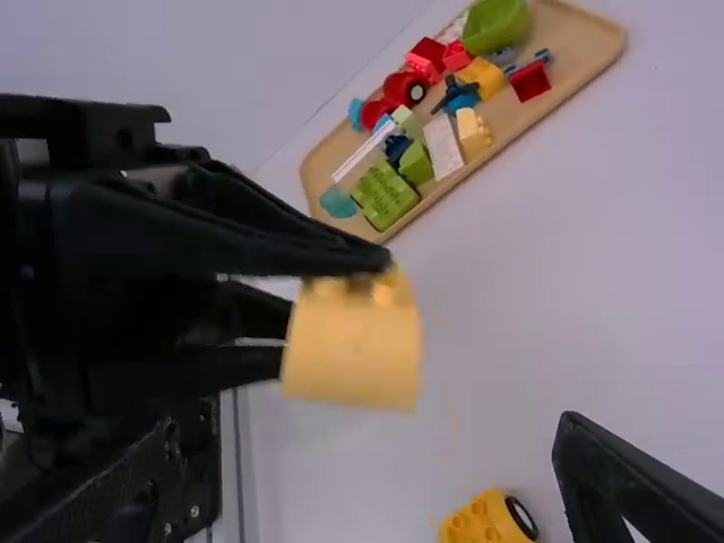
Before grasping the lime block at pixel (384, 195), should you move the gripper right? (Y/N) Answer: Y
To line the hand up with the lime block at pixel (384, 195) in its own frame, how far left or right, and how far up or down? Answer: right by 20 millimeters, down by 62 millimeters
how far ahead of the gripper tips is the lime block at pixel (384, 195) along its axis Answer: 415 millimeters
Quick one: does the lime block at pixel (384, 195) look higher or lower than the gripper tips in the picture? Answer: higher
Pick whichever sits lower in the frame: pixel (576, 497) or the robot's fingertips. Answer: pixel (576, 497)
